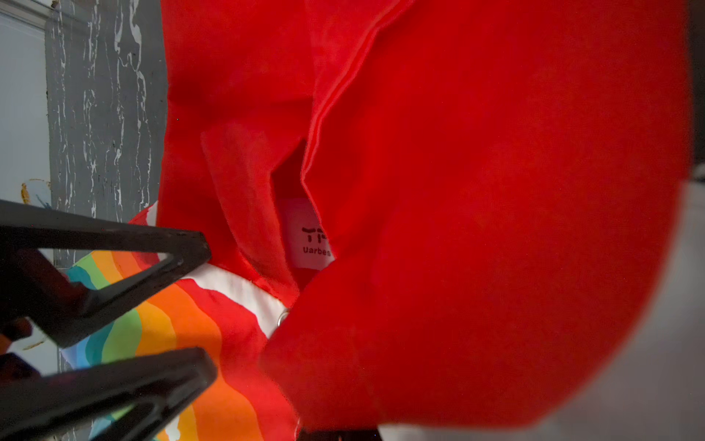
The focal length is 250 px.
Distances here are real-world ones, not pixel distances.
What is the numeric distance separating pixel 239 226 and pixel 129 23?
0.814 feet

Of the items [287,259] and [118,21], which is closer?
[287,259]

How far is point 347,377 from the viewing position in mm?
77

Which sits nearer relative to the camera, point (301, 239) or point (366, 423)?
point (366, 423)

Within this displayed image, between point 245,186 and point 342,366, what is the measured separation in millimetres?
87

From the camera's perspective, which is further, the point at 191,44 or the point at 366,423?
the point at 191,44

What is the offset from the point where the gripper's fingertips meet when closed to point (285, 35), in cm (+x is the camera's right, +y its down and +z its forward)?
(-2.7, -13.0, 1.6)

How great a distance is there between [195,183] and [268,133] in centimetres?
6.5

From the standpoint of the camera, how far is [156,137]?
0.207 metres

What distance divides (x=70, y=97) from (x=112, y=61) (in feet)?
0.540

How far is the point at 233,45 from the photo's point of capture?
12.1 cm

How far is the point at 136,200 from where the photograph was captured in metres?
0.235

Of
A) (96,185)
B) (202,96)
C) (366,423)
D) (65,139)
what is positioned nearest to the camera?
(366,423)

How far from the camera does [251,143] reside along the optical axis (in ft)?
0.377

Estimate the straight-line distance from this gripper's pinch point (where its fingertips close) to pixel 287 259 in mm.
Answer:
51

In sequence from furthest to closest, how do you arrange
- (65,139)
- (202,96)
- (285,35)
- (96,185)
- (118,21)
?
(65,139) > (96,185) > (118,21) > (202,96) > (285,35)

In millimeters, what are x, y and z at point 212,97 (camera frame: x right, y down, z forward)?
(-73, -65, 137)

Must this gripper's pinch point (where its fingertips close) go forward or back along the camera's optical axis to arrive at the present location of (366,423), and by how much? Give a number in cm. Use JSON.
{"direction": "back", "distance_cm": 2.8}

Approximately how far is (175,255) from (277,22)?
117 mm

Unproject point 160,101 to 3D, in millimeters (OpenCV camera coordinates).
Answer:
(-149, -92, 201)

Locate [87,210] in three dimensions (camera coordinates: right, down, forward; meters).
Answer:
(-0.332, -0.016, 0.320)

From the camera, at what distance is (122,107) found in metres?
0.245

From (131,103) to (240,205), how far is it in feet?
0.678

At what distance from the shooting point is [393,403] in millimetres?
75

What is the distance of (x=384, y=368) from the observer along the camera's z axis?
2.96 inches

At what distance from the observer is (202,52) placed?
126mm
